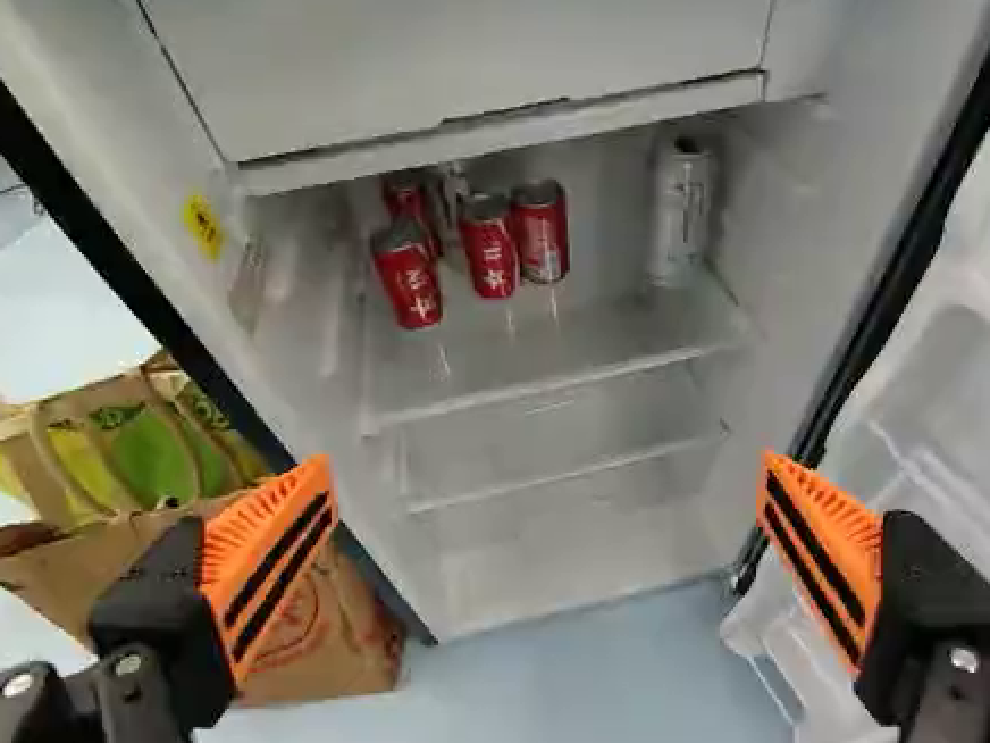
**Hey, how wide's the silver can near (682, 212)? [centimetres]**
5.3 cm

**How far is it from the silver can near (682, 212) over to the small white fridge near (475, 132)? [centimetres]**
24.9 cm

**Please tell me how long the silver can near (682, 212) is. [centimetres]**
14.6 cm

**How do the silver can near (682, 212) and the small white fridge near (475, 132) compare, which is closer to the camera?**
The small white fridge

